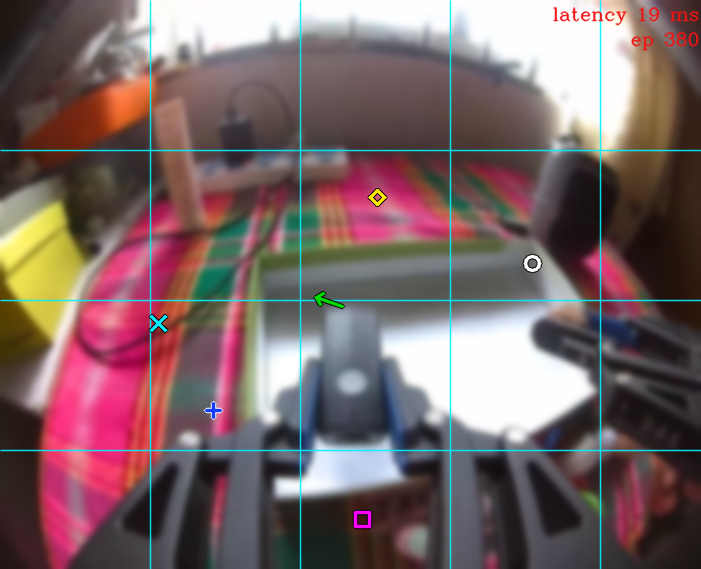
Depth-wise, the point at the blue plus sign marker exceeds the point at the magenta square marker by 3.5 cm.
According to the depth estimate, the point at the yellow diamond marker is 30.5 cm from the camera.
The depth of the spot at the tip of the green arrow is 19.4 cm.
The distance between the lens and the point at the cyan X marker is 17.2 cm.
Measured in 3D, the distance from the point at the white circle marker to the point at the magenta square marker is 24.4 cm.
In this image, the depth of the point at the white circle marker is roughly 21.0 cm.
